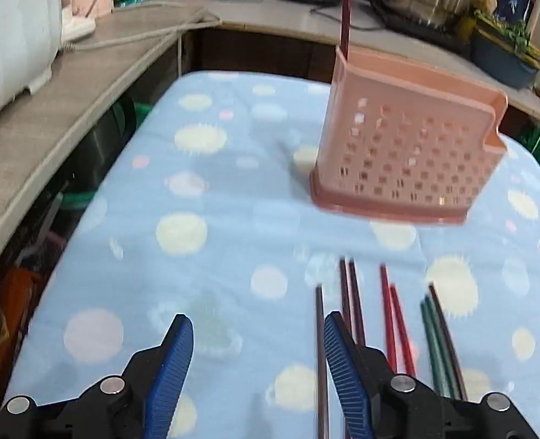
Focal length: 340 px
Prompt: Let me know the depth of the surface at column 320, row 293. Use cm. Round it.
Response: 26 cm

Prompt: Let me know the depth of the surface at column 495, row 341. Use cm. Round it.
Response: 24 cm

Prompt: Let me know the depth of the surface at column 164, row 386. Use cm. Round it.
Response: 8 cm

